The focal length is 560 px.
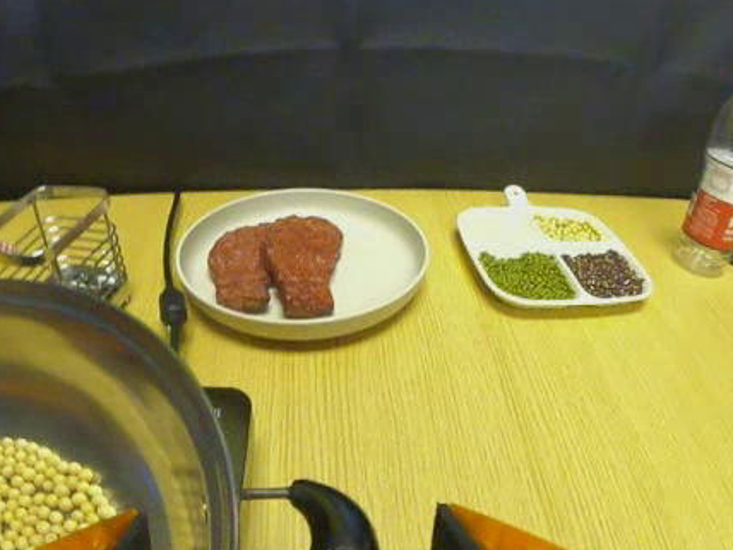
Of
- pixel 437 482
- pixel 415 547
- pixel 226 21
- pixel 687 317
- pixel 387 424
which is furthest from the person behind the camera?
pixel 226 21

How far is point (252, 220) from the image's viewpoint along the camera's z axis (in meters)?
0.489

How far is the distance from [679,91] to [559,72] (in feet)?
0.531

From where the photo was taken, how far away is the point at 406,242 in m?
0.471

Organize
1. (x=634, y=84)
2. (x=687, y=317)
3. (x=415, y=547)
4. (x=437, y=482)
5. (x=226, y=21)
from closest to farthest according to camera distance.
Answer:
(x=415, y=547) → (x=437, y=482) → (x=687, y=317) → (x=226, y=21) → (x=634, y=84)

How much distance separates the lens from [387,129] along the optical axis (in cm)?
55.9

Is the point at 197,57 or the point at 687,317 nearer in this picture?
the point at 687,317

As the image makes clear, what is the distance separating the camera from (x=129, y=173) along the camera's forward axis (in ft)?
1.837

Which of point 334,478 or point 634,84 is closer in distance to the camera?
point 334,478

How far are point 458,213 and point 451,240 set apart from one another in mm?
60

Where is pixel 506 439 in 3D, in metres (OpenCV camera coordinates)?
(0.088, 0.111, 0.314)

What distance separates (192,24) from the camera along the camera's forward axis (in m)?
0.473

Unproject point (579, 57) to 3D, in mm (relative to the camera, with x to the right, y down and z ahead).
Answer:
(238, -264, 522)

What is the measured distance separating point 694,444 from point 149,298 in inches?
16.32

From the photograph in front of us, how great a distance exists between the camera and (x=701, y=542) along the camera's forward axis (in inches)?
9.45

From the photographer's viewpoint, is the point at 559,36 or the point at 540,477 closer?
the point at 540,477

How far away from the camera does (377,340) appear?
389mm

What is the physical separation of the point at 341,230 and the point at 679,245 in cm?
34.5

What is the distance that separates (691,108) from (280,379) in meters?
0.580

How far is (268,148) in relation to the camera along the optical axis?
1.839 feet

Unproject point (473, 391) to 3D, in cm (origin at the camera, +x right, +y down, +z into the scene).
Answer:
(7.2, 8.5, 34.8)

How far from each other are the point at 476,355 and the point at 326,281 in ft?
0.420

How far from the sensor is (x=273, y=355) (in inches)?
14.53
